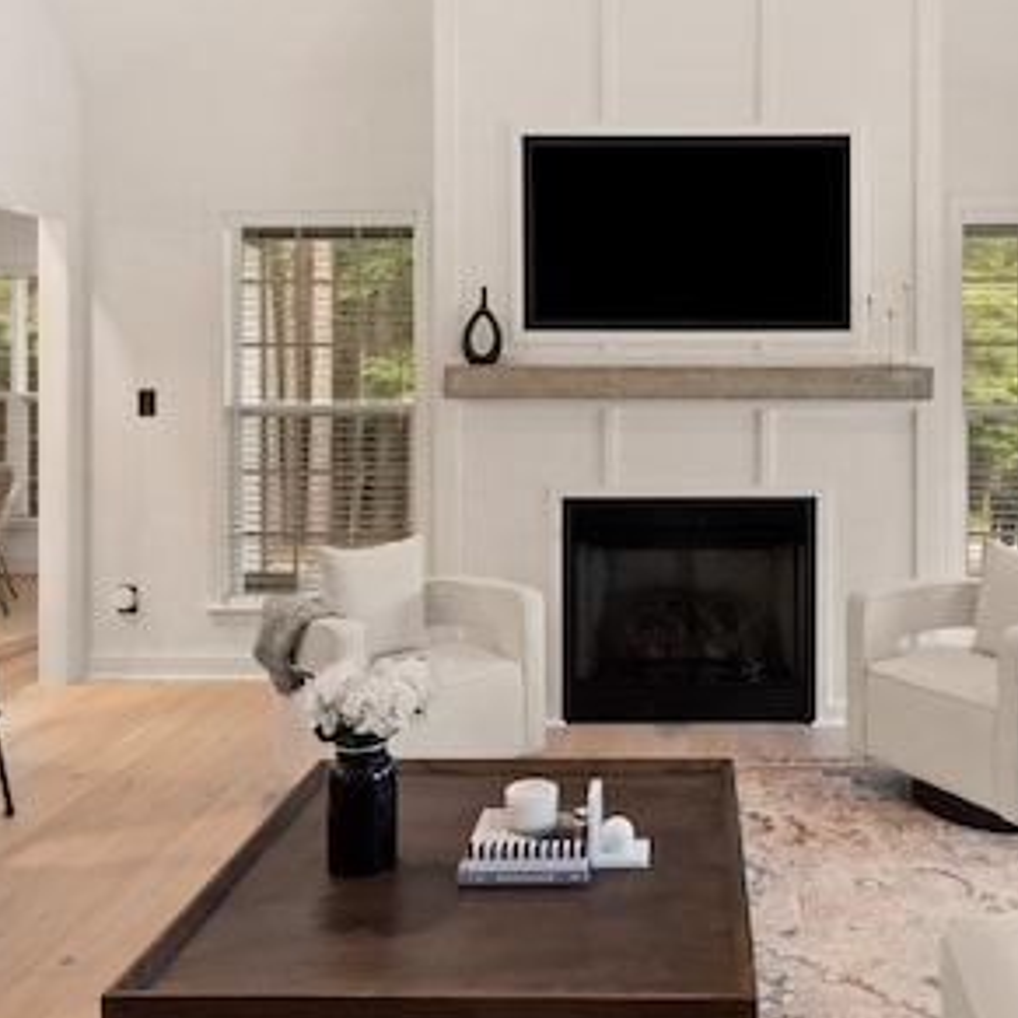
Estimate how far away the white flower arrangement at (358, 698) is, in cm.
238.9
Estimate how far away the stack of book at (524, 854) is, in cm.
240.0
